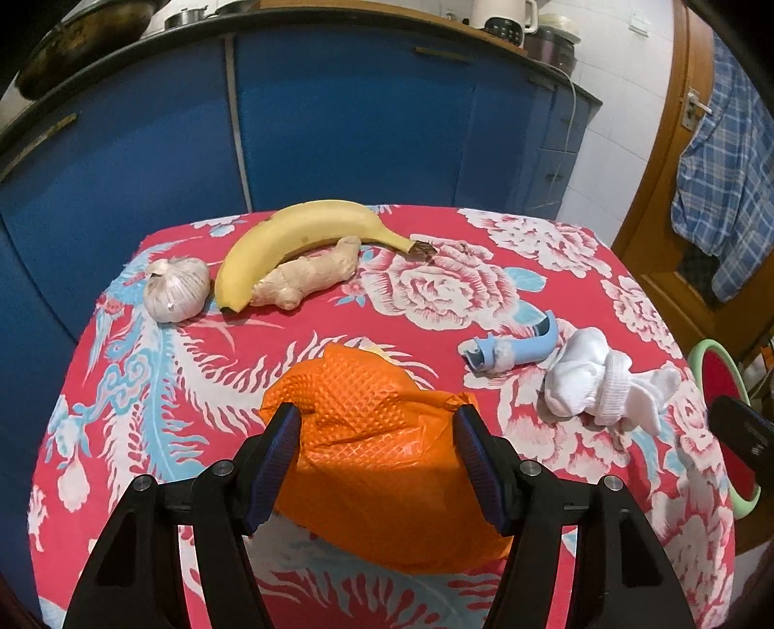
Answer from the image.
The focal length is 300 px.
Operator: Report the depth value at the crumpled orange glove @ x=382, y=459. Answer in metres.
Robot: 0.096 metres
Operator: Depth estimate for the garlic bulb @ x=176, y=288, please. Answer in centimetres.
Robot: 16.0 centimetres
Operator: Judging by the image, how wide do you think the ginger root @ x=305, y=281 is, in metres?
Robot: 0.026 metres
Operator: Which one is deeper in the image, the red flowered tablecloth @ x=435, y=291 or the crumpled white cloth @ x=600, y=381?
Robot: The red flowered tablecloth
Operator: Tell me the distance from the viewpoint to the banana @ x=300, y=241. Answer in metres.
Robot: 0.213 metres
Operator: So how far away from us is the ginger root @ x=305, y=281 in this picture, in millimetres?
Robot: 186 millimetres
